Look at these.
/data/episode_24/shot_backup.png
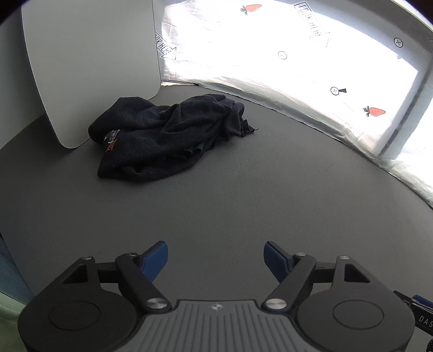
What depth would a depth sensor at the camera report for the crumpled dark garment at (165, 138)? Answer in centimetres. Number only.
38.9
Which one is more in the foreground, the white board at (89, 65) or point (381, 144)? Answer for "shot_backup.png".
white board at (89, 65)
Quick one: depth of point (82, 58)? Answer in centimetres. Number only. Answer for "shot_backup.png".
30.4
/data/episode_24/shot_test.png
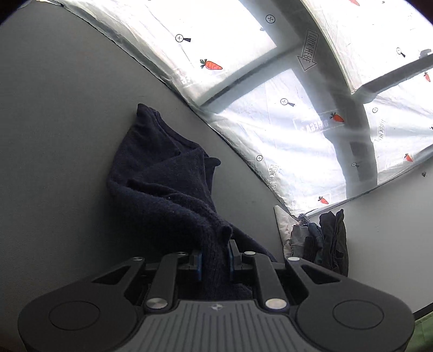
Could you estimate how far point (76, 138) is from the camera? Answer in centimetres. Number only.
27.2
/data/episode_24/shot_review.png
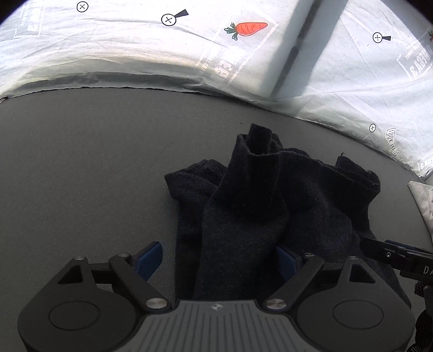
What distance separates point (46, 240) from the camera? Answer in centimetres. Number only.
15.6
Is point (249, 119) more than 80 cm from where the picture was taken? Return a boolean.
False
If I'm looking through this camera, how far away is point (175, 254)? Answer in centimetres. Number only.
17.9
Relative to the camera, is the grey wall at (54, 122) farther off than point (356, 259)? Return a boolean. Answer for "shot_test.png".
False
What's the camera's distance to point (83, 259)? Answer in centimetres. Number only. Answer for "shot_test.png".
22.0
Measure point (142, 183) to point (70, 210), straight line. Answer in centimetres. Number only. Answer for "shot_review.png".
9.2
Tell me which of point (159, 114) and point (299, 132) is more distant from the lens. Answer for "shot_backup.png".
point (299, 132)
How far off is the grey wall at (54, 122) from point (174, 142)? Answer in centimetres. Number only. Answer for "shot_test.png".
25.4
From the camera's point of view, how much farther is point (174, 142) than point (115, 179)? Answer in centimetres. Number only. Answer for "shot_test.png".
13.9
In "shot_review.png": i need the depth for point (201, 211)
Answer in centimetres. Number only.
18.6
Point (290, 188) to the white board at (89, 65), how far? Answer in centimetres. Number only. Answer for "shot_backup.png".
54.3
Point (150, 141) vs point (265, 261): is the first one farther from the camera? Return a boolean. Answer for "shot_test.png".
True
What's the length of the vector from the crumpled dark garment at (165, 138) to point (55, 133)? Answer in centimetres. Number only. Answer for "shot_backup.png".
27.8
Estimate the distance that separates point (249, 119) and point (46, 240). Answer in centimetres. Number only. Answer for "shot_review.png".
35.8
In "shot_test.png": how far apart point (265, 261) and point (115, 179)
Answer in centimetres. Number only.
26.4
